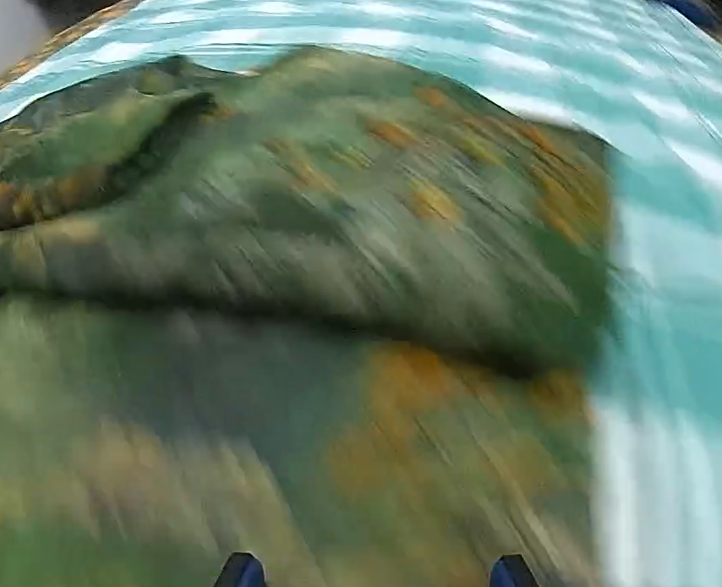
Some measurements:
How much distance separates the camera from pixel (315, 358)?
a: 0.18 m
b: 0.06 m
c: 0.10 m
a: 0.18 m
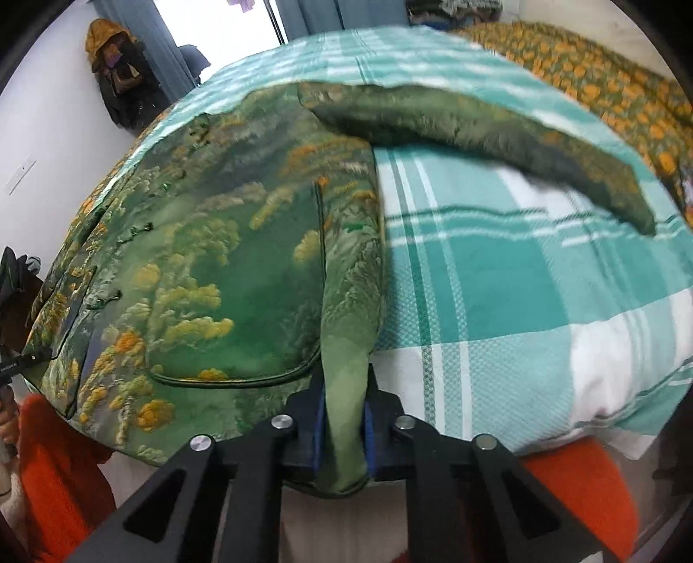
How much distance separates the camera from pixel (416, 77)?
a: 0.14 m
b: 0.36 m
c: 0.23 m
d: 0.57 m
b: 0.36 m
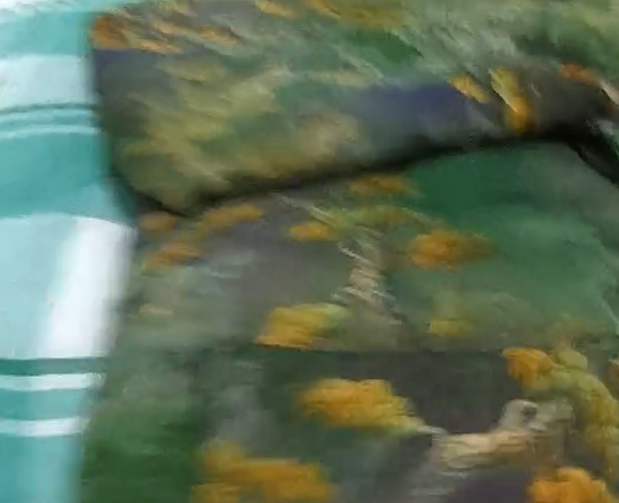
How much distance separates the camera from pixel (260, 135)?
a: 0.40 m
b: 0.24 m
b: 0.24 m
